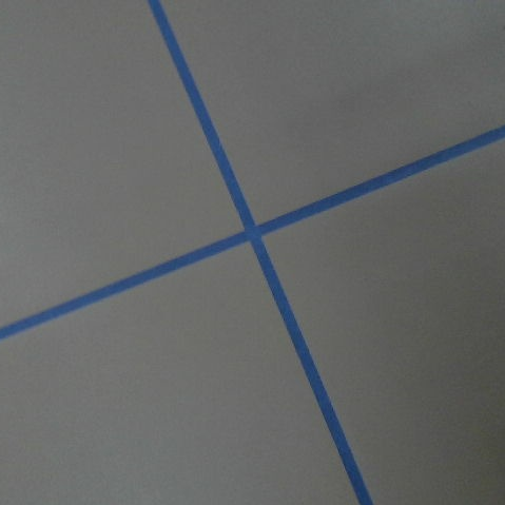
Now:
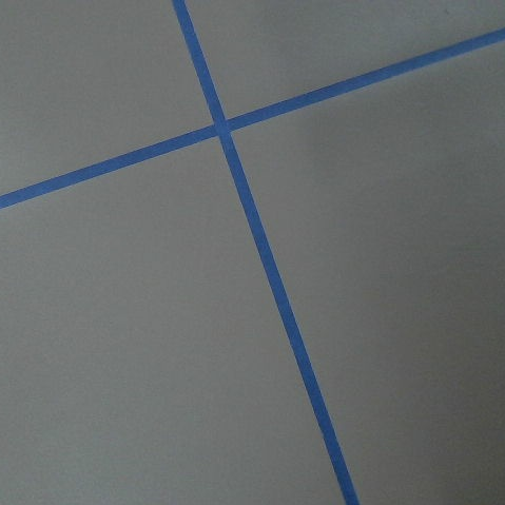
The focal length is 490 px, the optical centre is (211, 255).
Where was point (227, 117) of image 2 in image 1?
[257, 223]
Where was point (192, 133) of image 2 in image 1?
[225, 240]
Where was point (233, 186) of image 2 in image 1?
[267, 288]
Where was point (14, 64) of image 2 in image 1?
[55, 184]
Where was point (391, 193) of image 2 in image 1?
[423, 288]
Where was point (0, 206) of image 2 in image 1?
[50, 318]
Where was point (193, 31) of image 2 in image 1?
[220, 141]
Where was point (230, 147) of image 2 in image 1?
[262, 250]
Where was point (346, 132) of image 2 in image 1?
[375, 230]
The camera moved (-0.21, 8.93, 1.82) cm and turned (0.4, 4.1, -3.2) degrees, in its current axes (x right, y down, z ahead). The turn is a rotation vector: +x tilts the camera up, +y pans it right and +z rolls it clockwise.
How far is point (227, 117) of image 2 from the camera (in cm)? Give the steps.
In image 1: (257, 223)
Lens distortion: small
Corrected for the turn = (257, 223) rotated by (-0.4, -4.1, 3.2) degrees = (223, 228)
Shift in y = 228 - 117 = 111 px
Pixels from centre = 228 - 255 = -27 px
Depth = (focal length * move down - pixels from centre * move ahead) / shift = (490 * 8.93 - (-27) * 1.82) / 111 = (4375.7 - (-49.14)) / 111 = 4424.84 / 111 = 39.9 cm
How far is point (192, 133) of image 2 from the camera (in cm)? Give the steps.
In image 1: (225, 240)
Lens distortion: small
Corrected for the turn = (225, 240) rotated by (-0.4, -4.1, 3.2) degrees = (191, 243)
Shift in y = 243 - 133 = 110 px
Pixels from centre = 243 - 255 = -12 px
Depth = (focal length * move down - pixels from centre * move ahead) / shift = (490 * 8.93 - (-12) * 1.82) / 110 = (4375.7 - (-21.84)) / 110 = 4397.54 / 110 = 40.0 cm
